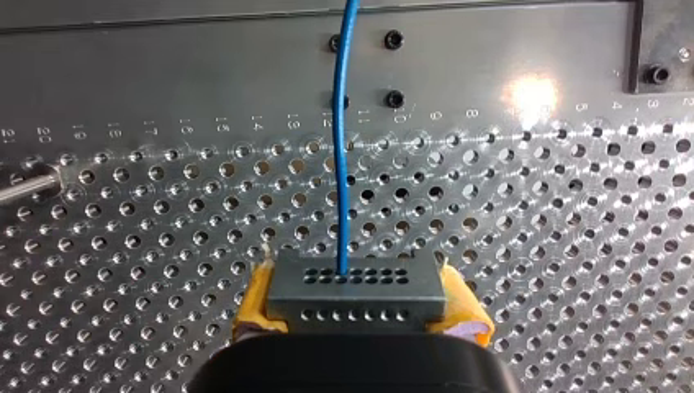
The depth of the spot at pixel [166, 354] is 313 mm.
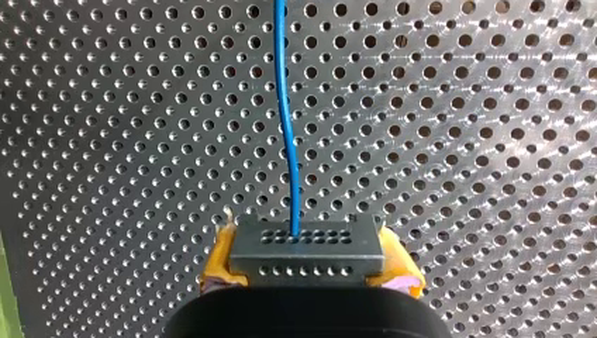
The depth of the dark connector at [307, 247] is 123 mm.
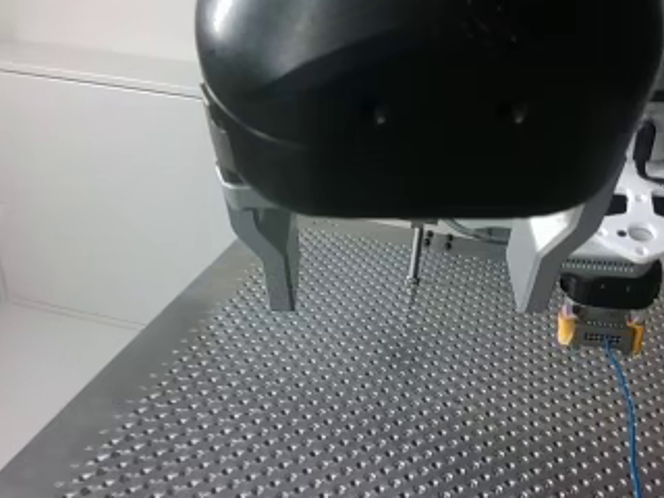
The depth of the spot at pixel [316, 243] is 877 mm.
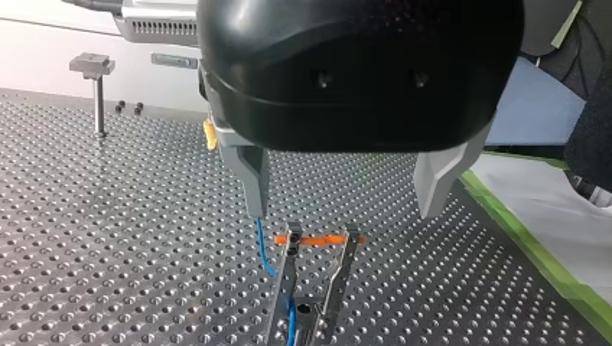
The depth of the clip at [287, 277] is 187 mm.
